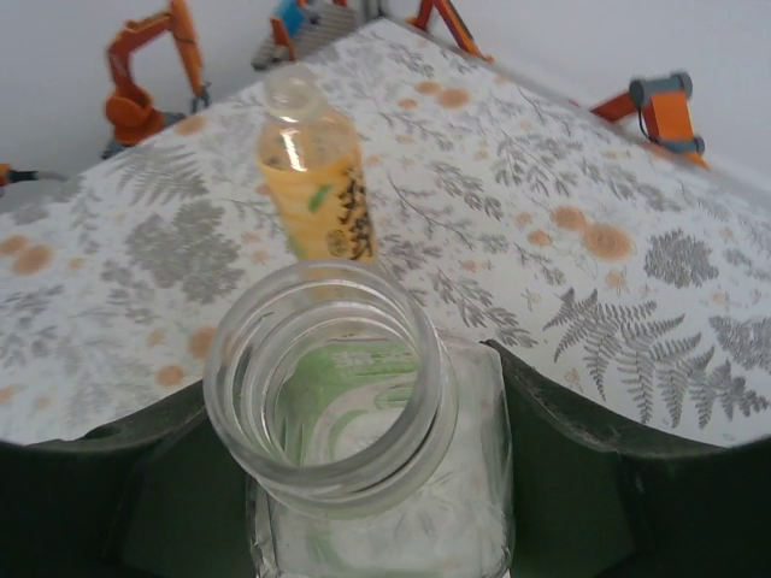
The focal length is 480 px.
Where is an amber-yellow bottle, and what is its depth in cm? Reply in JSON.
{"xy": [309, 153], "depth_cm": 26.0}
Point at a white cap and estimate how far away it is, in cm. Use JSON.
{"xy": [293, 93], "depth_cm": 25.1}
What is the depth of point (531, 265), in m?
0.41
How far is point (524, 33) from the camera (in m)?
0.57
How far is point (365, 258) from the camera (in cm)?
33.8
